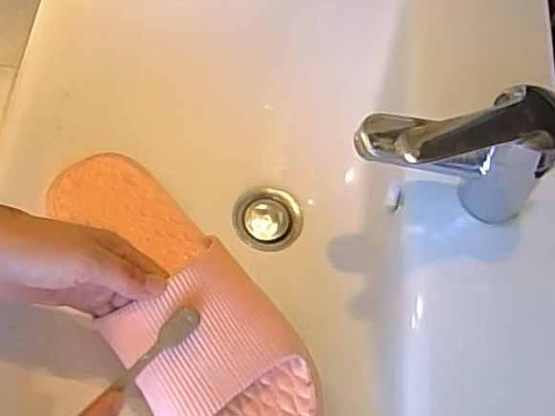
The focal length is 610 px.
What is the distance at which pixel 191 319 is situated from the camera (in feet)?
1.111

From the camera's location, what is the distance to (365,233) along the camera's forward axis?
0.544 metres

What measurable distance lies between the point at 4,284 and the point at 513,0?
48.3 centimetres

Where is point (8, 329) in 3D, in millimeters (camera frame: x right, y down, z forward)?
(-186, 84, 396)

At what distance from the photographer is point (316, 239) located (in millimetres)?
552

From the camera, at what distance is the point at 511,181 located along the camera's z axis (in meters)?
0.462

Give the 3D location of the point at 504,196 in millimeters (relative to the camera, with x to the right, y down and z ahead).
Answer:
(159, -9, 466)

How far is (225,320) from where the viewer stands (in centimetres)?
36.1

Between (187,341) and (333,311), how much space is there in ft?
0.644

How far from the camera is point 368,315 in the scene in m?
0.502

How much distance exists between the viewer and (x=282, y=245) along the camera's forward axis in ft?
1.797

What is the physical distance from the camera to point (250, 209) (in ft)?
1.840

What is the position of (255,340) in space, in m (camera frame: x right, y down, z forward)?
(-0.015, 0.080, 0.370)

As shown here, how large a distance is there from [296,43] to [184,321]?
341mm

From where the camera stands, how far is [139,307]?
342 millimetres
